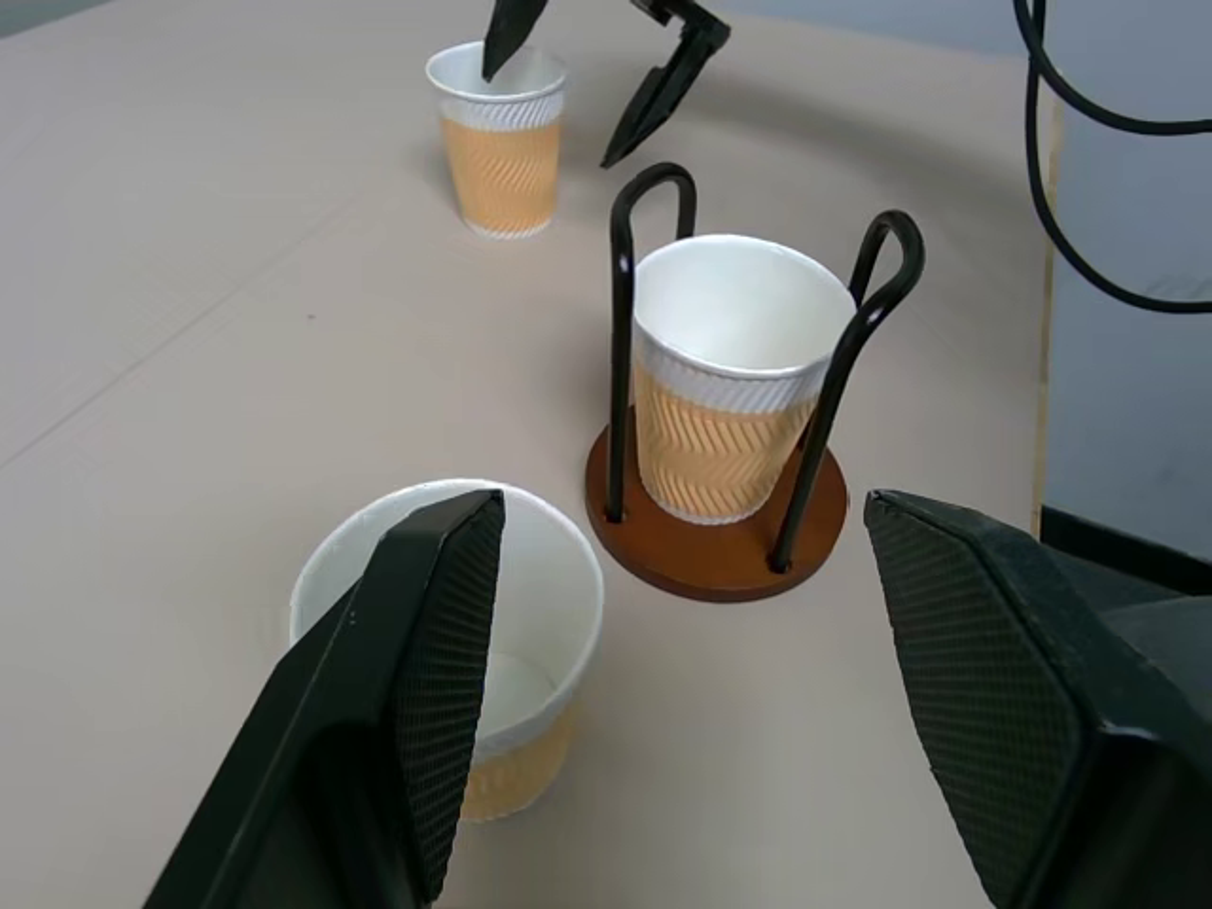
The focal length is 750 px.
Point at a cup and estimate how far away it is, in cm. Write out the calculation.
Position in the image: (502, 122)
Endpoints: (444, 137), (559, 145)
Apparent size = sqrt((559 - 444)^2 + (145 - 137)^2) = 115 px
True size ≈ 6.0 cm
Distance = focal length * true size / apparent size = 750 * 6.0 / 115 = 39.1 cm
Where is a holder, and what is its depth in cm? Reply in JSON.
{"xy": [754, 557], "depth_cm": 27.9}
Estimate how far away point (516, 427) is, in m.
0.33
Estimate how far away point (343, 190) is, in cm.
45.3
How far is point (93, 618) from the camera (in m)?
0.26
